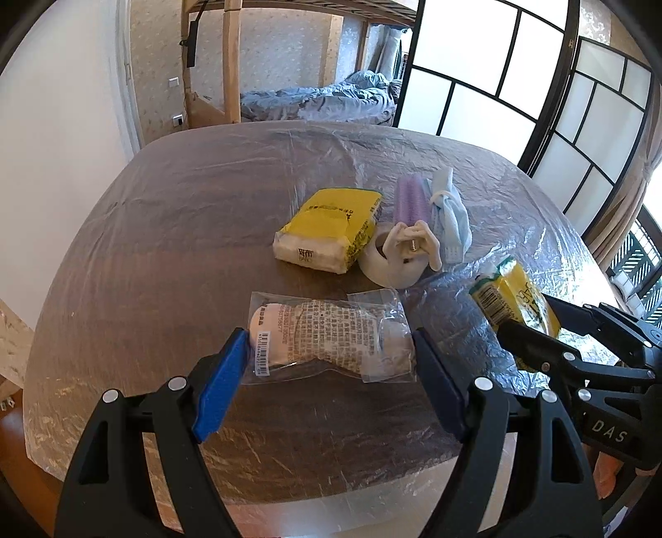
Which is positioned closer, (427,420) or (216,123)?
(427,420)

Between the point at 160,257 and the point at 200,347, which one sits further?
the point at 160,257

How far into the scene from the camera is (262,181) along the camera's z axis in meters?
0.237

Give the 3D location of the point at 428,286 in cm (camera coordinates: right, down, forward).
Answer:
(7.3, 1.2, 17.5)

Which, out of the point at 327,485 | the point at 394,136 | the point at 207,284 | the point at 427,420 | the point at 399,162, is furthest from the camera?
the point at 394,136

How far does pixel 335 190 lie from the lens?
195mm

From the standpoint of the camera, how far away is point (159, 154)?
0.903 ft

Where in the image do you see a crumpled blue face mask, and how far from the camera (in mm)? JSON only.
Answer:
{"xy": [449, 215], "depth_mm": 150}

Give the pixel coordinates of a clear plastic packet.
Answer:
(331, 335)

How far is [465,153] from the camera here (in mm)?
359

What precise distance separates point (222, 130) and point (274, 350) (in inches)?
14.20

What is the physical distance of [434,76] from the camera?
863mm

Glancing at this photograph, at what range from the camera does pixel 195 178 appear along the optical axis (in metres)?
0.236

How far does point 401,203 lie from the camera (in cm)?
17.3

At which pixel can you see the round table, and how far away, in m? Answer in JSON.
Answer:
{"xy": [165, 248], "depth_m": 0.173}

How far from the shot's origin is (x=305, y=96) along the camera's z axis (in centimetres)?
164.5

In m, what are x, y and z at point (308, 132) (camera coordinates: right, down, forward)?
(-0.029, -0.195, 0.322)

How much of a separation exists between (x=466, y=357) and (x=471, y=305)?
0.145 feet

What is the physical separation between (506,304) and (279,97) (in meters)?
2.119

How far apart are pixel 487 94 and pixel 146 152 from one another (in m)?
1.276
